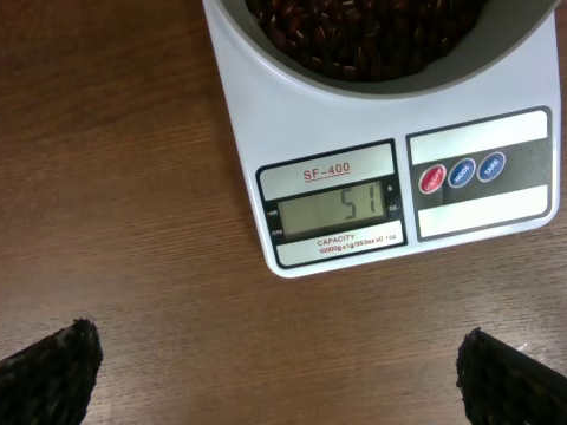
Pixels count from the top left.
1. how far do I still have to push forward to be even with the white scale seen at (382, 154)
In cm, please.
Looks like 10.8 cm.
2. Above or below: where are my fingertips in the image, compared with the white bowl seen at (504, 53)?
In the image, the fingertips are below the white bowl seen at (504, 53).
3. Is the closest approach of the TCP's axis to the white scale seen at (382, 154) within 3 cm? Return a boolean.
false
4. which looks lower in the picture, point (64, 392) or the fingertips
Point (64, 392) is lower in the picture.
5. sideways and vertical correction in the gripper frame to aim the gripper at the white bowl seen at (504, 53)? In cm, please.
Shift 6.8 cm to the right and 6.5 cm up.
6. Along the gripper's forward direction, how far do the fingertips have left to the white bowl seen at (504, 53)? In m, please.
About 0.057 m.
